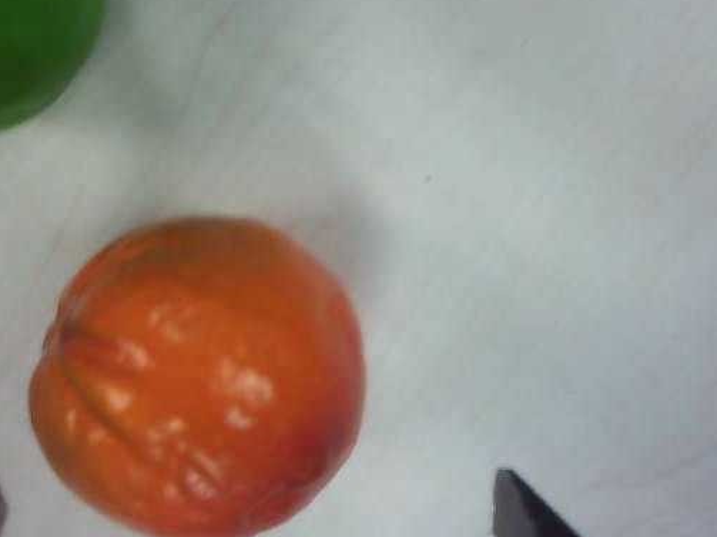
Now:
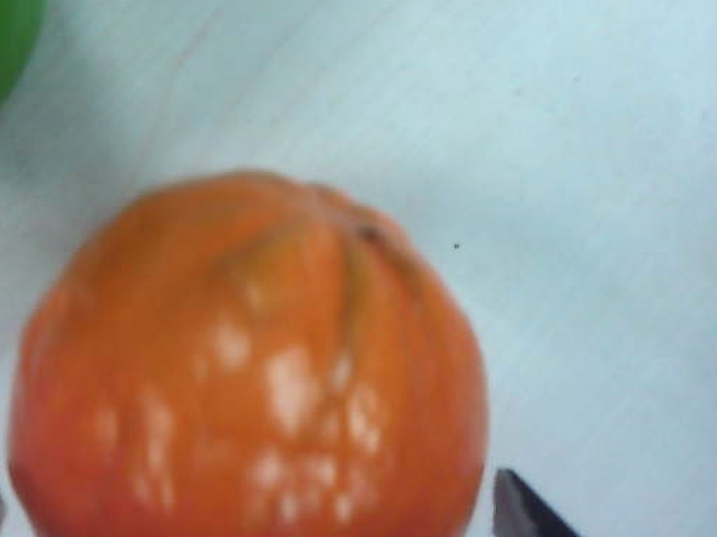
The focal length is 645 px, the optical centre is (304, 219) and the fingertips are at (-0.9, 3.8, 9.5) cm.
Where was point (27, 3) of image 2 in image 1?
[92, 0]
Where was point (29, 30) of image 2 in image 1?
[94, 20]
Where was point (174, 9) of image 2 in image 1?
[202, 1]
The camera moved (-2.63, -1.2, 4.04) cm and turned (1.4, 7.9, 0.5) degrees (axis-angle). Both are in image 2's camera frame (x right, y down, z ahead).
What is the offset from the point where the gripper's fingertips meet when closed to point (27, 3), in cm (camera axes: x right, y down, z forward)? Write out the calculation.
Match in image 1: (92, 0)
Lens distortion: small
Without the rotation = (92, 0) rotated by (-1.4, -7.9, -0.5) degrees = (-12, 8)
Disparity in x = -12 - 27 = -39 px
Pixels from centre = -12 - 304 = -316 px
Depth = (focal length * move right - pixels from centre * move ahead) / disparity = (645 * (-2.63) - (-316) * 4.04) / (-39) = (-1696.35 - (-1276.64)) / (-39) = -419.71 / (-39) = 10.8 cm
Right of the camera = (x - centre x) * depth / focal length = (27 - 304) * 10.8 / 645 = -4.6 cm
Down from the camera = (y - centre y) * depth / focal length = (3 - 219) * 10.8 / 645 = -3.6 cm
From the fingertips = (right, down, depth) - fingertips = (-4.6, -3.6, 10.8) - (-0.9, 3.8, 9.5) = (-3.7, -7.4, 1.3) cm
Between the fingers? no
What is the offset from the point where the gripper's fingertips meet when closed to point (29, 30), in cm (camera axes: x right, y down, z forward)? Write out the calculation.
Match in image 1: (94, 20)
Lens distortion: small
Without the rotation = (94, 20) rotated by (-1.4, -7.9, -0.5) degrees = (-9, 29)
Disparity in x = -9 - 29 = -38 px
Pixels from centre = -9 - 304 = -313 px
Depth = (focal length * move right - pixels from centre * move ahead) / disparity = (645 * (-2.63) - (-313) * 4.04) / (-38) = (-1696.35 - (-1264.52)) / (-38) = -431.83 / (-38) = 11.4 cm
Right of the camera = (x - centre x) * depth / focal length = (29 - 304) * 11.4 / 645 = -4.9 cm
Down from the camera = (y - centre y) * depth / focal length = (30 - 219) * 11.4 / 645 = -3.3 cm
From the fingertips = (right, down, depth) - fingertips = (-4.9, -3.3, 11.4) - (-0.9, 3.8, 9.5) = (-4.0, -7.1, 1.9) cm
Between the fingers? no
